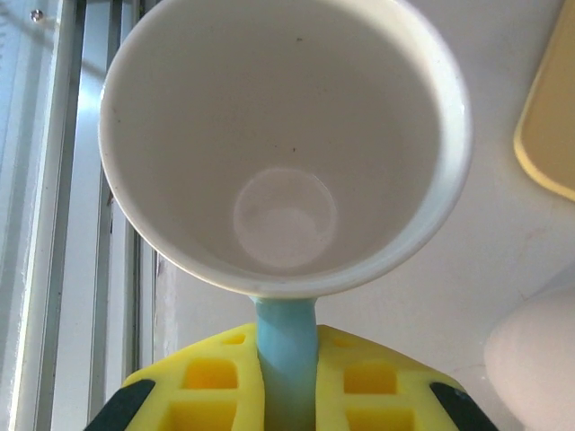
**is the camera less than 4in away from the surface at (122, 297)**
nope

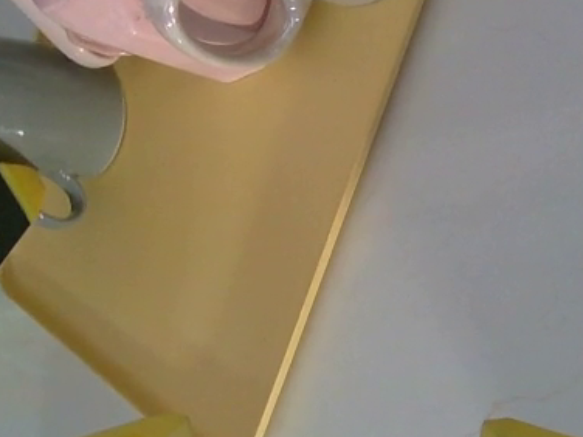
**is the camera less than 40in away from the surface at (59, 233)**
yep

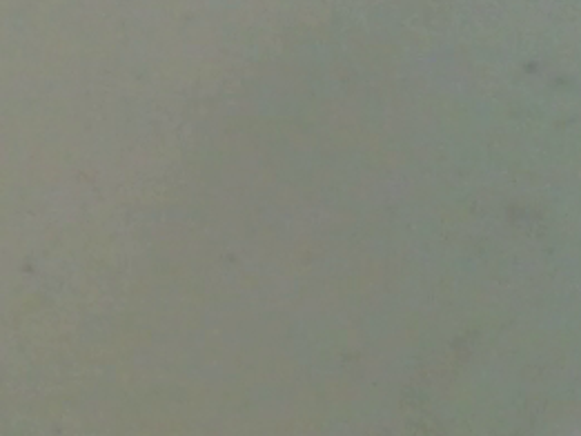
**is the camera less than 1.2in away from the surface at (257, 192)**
nope

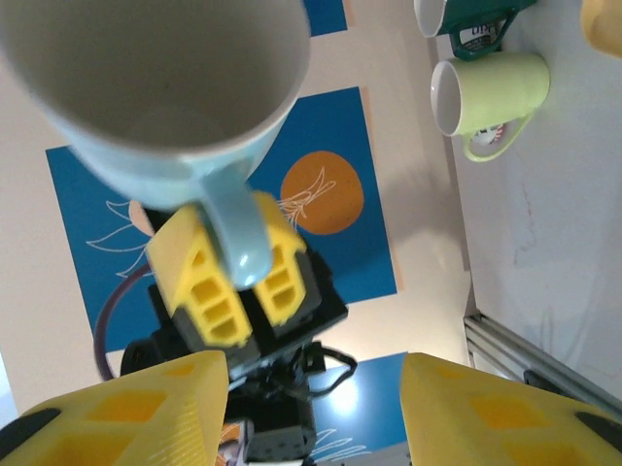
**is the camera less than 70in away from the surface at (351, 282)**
yep

